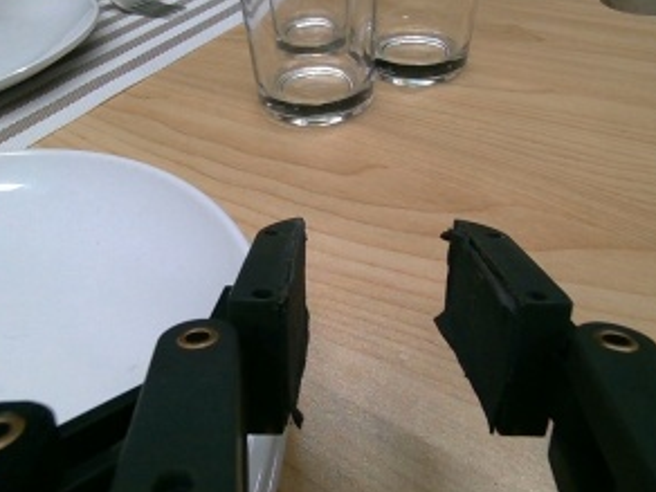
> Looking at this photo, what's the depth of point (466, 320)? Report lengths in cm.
Approximately 9.3 centimetres
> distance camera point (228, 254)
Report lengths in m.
Approximately 0.144 metres
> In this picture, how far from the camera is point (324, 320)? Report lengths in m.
Approximately 0.150 metres
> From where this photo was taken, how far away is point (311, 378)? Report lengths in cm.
Approximately 13.6 centimetres
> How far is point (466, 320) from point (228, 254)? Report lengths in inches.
Approximately 3.0 inches
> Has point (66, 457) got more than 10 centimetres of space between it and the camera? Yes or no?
No
